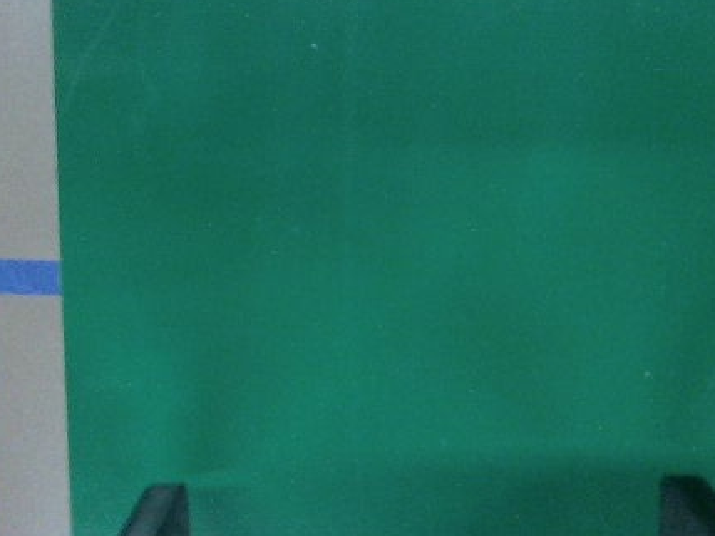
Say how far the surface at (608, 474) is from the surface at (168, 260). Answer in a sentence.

The 3D distance between the surface at (608, 474) and the surface at (168, 260) comes to 9.7cm.

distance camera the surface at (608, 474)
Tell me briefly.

Measured from the camera, the surface at (608, 474) is 15.9cm away.

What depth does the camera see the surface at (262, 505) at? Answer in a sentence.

The distance from the camera to the surface at (262, 505) comes out to 15.9cm.

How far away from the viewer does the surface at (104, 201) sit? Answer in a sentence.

The photo places the surface at (104, 201) at a depth of 14.5cm.

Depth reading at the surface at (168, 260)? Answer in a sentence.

In this image, the depth of the surface at (168, 260) is roughly 14.8cm.

